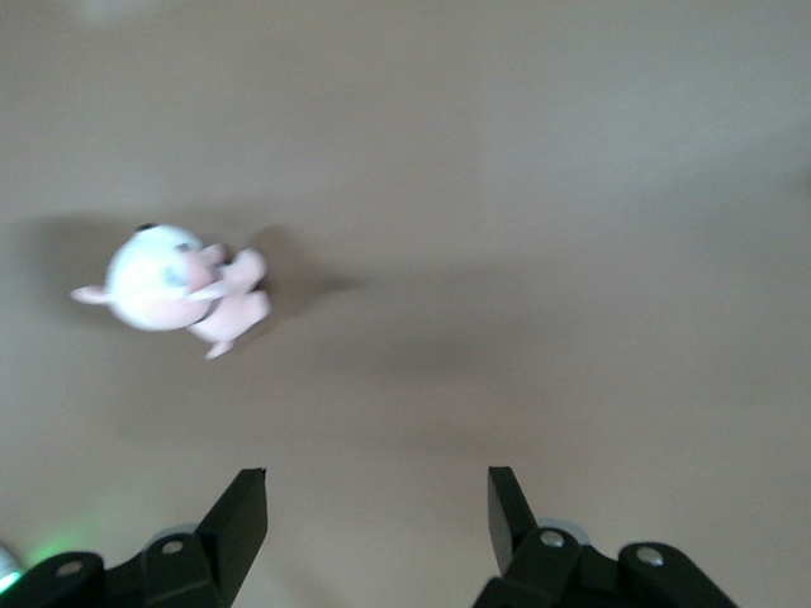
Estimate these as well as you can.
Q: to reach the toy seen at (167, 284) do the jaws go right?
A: no
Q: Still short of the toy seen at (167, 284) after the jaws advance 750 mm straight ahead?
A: no
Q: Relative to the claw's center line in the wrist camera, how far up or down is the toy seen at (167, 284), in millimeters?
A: 43 up
